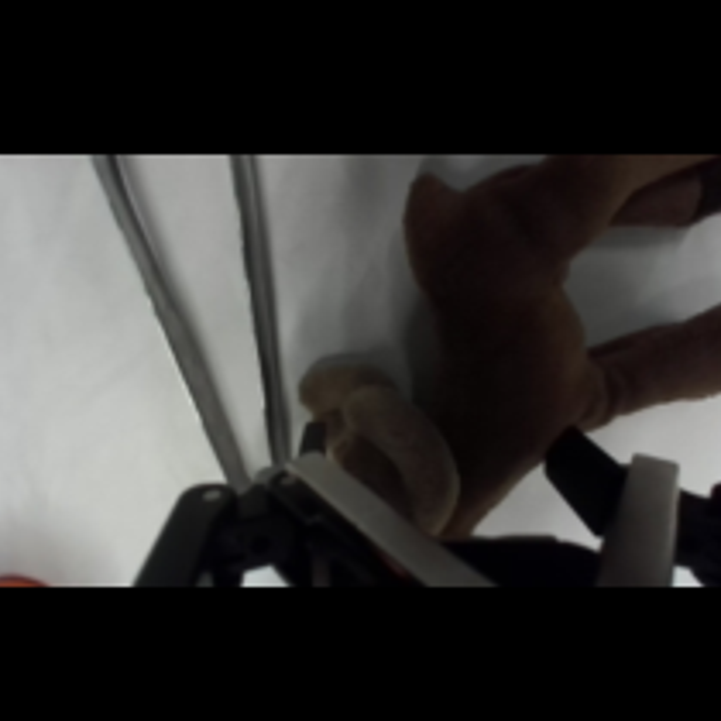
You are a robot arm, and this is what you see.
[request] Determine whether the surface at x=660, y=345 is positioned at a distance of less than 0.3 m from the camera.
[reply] Yep
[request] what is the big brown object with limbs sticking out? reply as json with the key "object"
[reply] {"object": "stuffed animal"}
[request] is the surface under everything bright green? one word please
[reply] no
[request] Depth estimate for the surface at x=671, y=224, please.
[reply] 0.164 m
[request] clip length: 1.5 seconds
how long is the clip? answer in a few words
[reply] 1.5 seconds
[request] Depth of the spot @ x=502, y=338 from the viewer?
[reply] 0.140 m
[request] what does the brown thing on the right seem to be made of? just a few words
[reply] soft plush fabric
